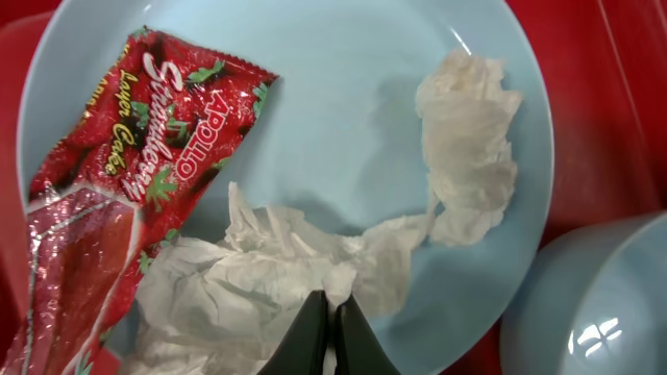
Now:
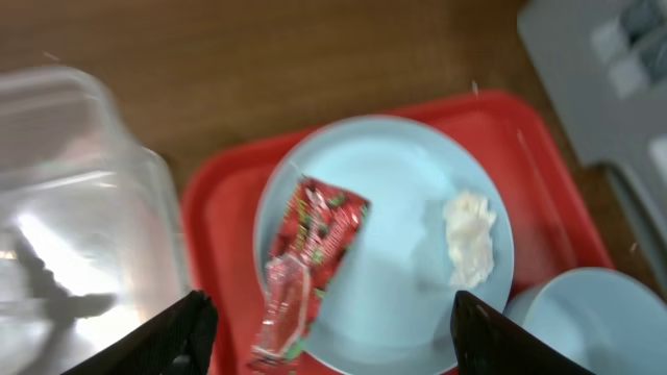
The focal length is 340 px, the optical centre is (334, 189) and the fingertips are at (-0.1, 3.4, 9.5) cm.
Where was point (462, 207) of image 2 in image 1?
[451, 85]
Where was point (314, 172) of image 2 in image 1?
[161, 19]
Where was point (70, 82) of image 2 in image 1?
out of view
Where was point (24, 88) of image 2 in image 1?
out of view
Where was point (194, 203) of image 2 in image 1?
out of view
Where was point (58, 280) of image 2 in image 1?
out of view
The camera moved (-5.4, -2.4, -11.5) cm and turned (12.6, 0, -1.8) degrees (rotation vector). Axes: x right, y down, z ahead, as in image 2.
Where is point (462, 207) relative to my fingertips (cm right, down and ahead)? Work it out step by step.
Same point in image 1: (451, 85)
Lens distortion: small
With the camera's turn undone = (451, 85) rotated by (-12.6, 0, 1.8) degrees = (448, 166)
Disparity in y = 166 − 207 = -41 px
Pixels from centre = 166 − 189 = -23 px
Depth = (focal length × move down − pixels from centre × move ahead) ÷ disparity = (340 × (-2.4) − (-23) × (-11.5)) ÷ (-41) = (-816 − 264.5) ÷ (-41) = -1080.5 ÷ (-41) = 26.4 cm
Right of the camera = (x − centre x) × depth ÷ focal length = (462 − 334) × 26.4 ÷ 340 = 9.9 cm
Down from the camera = (y − centre y) × depth ÷ focal length = (207 − 189) × 26.4 ÷ 340 = 1.4 cm
Offset = (right, down, depth) − fingertips = (9.9, 1.4, 26.4) − (-0.1, 3.4, 9.5) = (10.0, -2.0, 16.9) cm
Is that point where the fingertips would close? no
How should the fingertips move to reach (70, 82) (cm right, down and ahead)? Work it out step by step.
Same point in image 1: out of view, so can't triangulate
Estimated depth ≈ 15.6 cm
Right of the camera ≈ -12.3 cm
Down from the camera ≈ -5.0 cm
Offset = (right, down, depth) − fingertips = (-12.3, -5.0, 15.6) − (-0.1, 3.4, 9.5) = (-12.2, -8.4, 6.1) cm
Is that point where the fingertips would close? no
